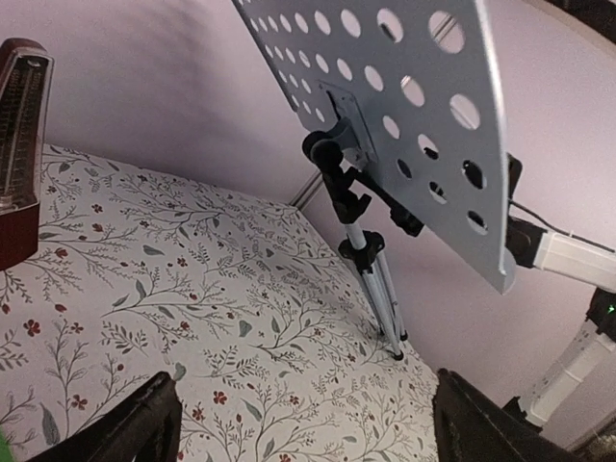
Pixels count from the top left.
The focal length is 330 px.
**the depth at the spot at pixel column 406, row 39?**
15.2 cm

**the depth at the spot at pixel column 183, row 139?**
58.2 cm

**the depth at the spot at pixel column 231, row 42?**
49.7 cm

